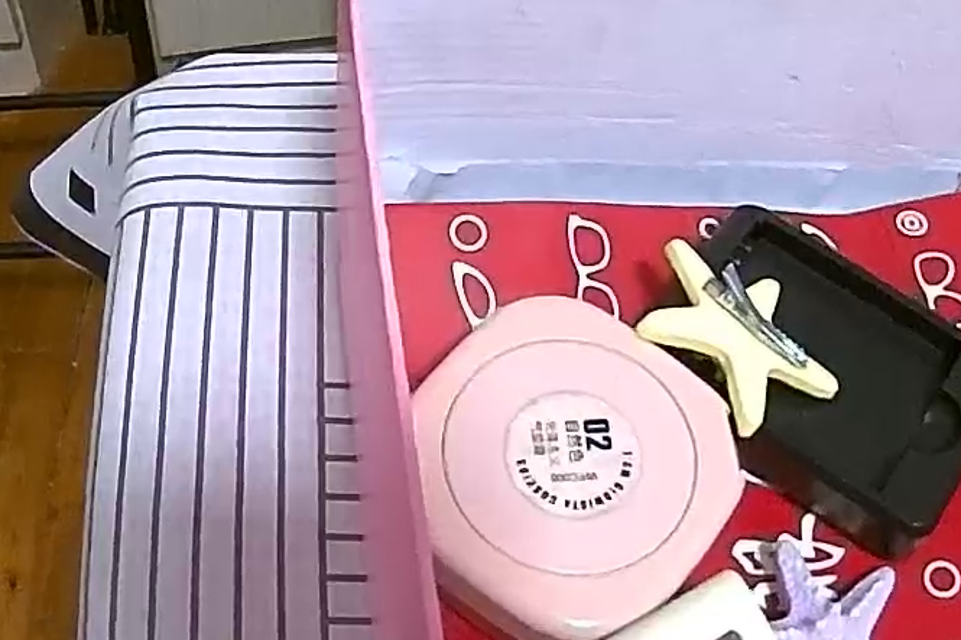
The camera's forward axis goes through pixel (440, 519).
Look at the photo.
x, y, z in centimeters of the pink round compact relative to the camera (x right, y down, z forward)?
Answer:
(2.9, 0.8, 23.4)
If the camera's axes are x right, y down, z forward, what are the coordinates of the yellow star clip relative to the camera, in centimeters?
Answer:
(7.2, -2.6, 25.4)
